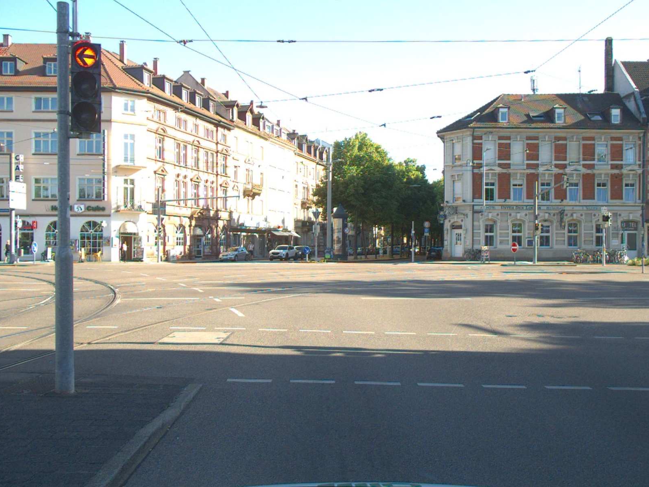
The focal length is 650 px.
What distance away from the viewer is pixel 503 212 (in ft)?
189

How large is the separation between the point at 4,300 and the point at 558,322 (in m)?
12.5

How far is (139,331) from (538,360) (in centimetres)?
595

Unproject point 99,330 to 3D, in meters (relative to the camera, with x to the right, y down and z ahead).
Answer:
(-3.53, 1.31, 10.33)

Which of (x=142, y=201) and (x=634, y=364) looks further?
(x=142, y=201)

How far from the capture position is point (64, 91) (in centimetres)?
615

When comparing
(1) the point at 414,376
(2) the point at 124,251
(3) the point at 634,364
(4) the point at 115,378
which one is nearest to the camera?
(4) the point at 115,378

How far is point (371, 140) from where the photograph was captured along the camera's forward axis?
69708 mm

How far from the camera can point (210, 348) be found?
8.71 m

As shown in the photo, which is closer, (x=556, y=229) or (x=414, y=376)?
(x=414, y=376)

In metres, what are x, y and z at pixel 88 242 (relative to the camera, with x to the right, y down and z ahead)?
(-20.74, -0.07, 57.78)

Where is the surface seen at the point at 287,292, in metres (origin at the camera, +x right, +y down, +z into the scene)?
(-1.02, 1.29, 18.21)

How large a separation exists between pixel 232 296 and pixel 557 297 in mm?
8639

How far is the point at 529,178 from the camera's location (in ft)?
189

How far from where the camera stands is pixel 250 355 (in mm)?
8453

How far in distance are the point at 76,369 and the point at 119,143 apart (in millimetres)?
54497

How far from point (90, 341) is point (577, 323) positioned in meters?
8.57

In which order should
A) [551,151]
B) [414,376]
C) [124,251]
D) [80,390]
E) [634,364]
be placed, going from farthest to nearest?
[551,151], [124,251], [634,364], [414,376], [80,390]

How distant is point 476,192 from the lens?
57.7m

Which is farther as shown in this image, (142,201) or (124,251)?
(142,201)

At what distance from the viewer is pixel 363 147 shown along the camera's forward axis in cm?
6934

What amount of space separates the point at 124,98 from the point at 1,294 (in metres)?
43.7

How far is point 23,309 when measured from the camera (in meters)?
13.8
